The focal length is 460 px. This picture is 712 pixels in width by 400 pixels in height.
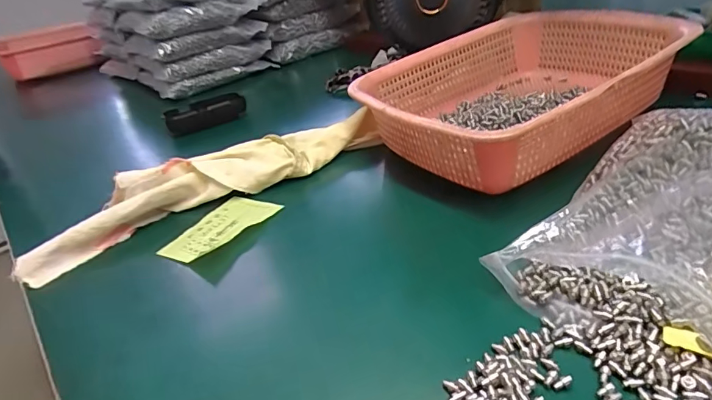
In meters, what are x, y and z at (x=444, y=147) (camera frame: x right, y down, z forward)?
(0.072, -0.043, 0.379)

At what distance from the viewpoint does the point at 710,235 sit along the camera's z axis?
29.2 centimetres

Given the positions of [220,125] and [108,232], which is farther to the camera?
[220,125]

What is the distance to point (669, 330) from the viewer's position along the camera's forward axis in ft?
0.785

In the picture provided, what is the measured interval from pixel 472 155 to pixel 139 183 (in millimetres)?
308

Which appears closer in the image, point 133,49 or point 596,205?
point 596,205

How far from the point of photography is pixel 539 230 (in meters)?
0.303

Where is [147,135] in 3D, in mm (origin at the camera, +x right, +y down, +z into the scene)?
(-495, -152, 1099)

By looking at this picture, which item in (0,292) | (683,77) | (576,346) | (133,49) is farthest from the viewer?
(0,292)

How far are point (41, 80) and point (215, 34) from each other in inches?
24.04

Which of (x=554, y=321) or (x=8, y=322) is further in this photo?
(x=8, y=322)

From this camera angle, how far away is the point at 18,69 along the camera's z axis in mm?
1106

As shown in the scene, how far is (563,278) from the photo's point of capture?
0.288 m

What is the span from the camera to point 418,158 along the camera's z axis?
43.0 cm

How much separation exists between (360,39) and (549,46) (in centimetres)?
39.9

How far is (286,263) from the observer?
1.351 ft

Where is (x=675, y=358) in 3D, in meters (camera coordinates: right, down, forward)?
(0.159, 0.079, 0.228)

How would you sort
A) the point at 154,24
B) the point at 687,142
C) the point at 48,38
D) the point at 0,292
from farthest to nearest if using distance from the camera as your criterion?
the point at 0,292 → the point at 48,38 → the point at 154,24 → the point at 687,142

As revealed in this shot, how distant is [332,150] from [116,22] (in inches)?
25.13

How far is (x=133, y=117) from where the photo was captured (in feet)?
3.528

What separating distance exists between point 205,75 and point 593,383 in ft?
2.518

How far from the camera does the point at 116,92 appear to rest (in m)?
1.054

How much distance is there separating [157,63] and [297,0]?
0.886 feet
